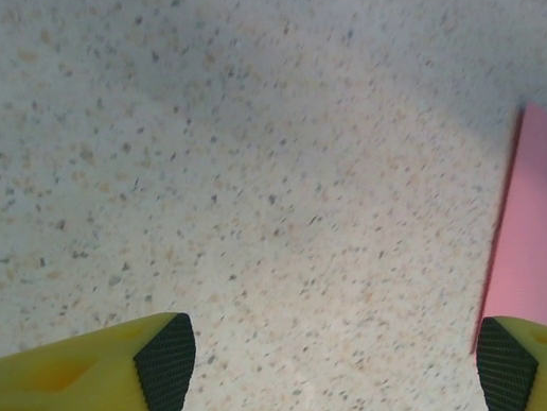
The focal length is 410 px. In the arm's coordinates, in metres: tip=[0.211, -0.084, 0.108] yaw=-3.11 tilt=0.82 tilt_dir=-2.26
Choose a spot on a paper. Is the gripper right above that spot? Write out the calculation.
Paper: at (530, 224)
Spot straight below the gripper: (200, 283)
Offset right in the picture ≈ 0.249 m
Offset up in the picture ≈ 0.028 m
Picture right, in the arm's axes = (cos(yaw), sin(yaw)) = (cos(-3.11), sin(-3.11)) = (-1.000, -0.032)
Picture up, in the arm's axes = (-sin(yaw), cos(yaw)) = (0.032, -1.000)
Move = offset right × picture right + offset up × picture up = 0.249 × (-1.000, -0.032) + 0.028 × (0.032, -1.000) = (-0.248, -0.036) m
Target = tip + move = (0.211, -0.084) + (-0.248, -0.036) = (-0.037, -0.120) m
Distance to move = √((-0.248)² + (-0.036)²) = 0.251 m
Lined up (within 0.02 m)? 0.251 ≥ 0.02, so no
